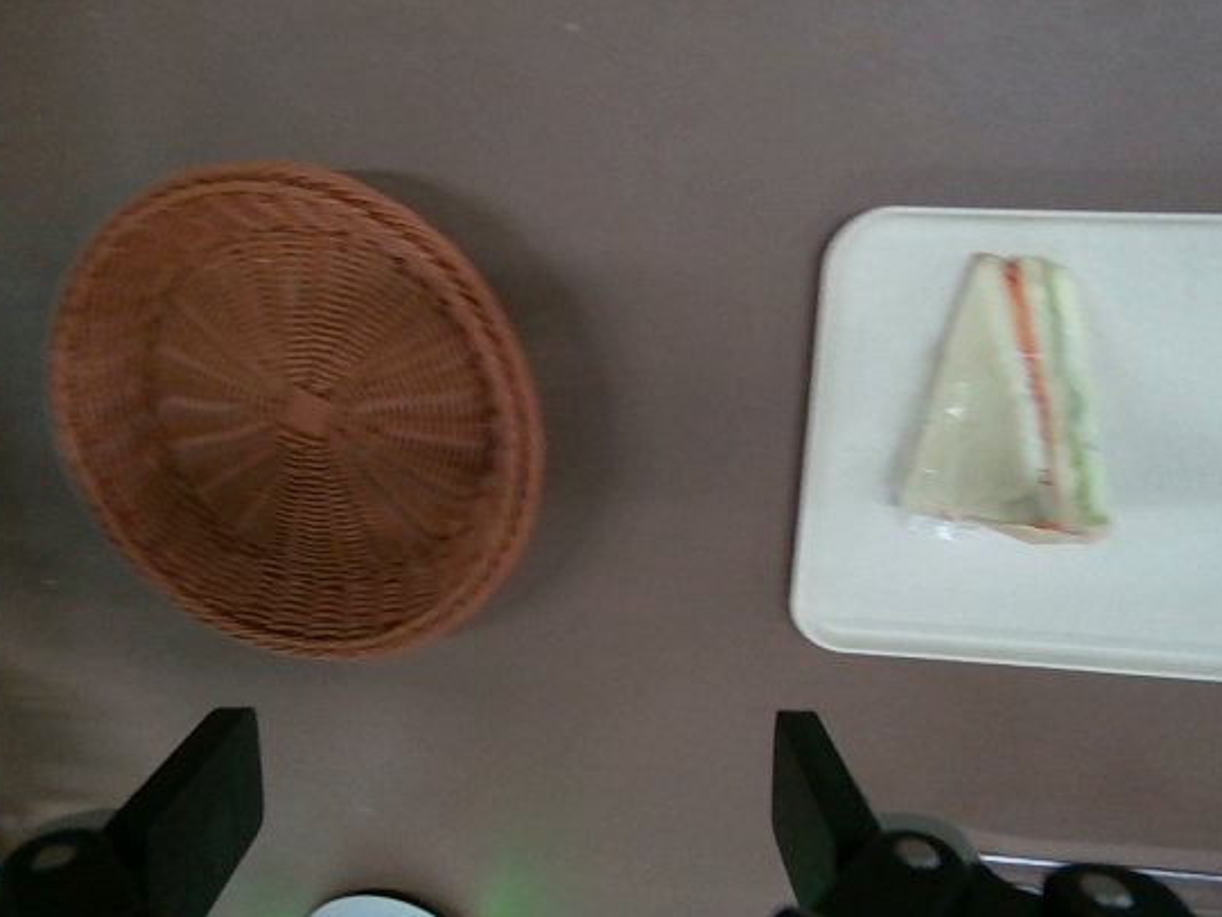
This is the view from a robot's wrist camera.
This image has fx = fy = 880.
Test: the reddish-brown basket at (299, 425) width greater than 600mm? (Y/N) N
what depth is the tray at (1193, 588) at about 500mm
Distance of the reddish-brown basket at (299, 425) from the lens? about 529mm
